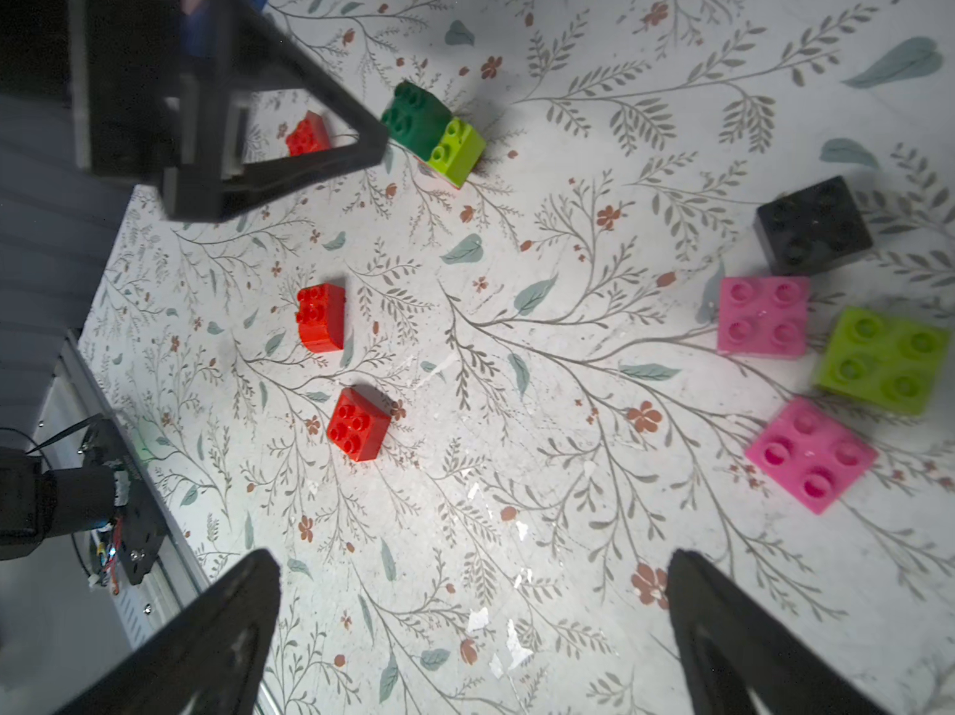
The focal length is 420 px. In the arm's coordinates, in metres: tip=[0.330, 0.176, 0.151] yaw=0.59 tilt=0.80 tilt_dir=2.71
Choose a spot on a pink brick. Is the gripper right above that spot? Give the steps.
Pink brick: pixel (810, 454)
Spot straight below the gripper: (607, 493)
Error right in the picture ≈ 0.084 m
Error up in the picture ≈ 0.022 m
Picture right, in the arm's axes = (cos(yaw), sin(yaw)) = (cos(0.59), sin(0.59)) = (0.831, 0.556)
Picture up, in the arm's axes = (-sin(yaw), cos(yaw)) = (-0.556, 0.831)
Move = error right * picture right + error up * picture up = 0.084 * (0.831, 0.556) + 0.022 * (-0.556, 0.831) = (0.058, 0.065) m
Target = tip + move = (0.330, 0.176) + (0.058, 0.065) = (0.388, 0.241) m
Distance to move = sqrt(0.058^2 + 0.065^2) = 0.087 m
Lined up (within 0.02 m)? 0.087 >= 0.02, so no
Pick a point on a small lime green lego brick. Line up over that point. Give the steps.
Small lime green lego brick: pixel (884, 356)
Spot straight below the gripper: (607, 493)
Error right in the picture ≈ 0.110 m
Error up in the picture ≈ 0.057 m
Picture right, in the arm's axes = (cos(yaw), sin(yaw)) = (cos(0.59), sin(0.59)) = (0.831, 0.556)
Picture up, in the arm's axes = (-sin(yaw), cos(yaw)) = (-0.556, 0.831)
Move = error right * picture right + error up * picture up = 0.110 * (0.831, 0.556) + 0.057 * (-0.556, 0.831) = (0.060, 0.109) m
Target = tip + move = (0.330, 0.176) + (0.060, 0.109) = (0.390, 0.285) m
Distance to move = sqrt(0.060^2 + 0.109^2) = 0.124 m
Lined up before the move (within 0.02 m)? 0.124 >= 0.02, so no
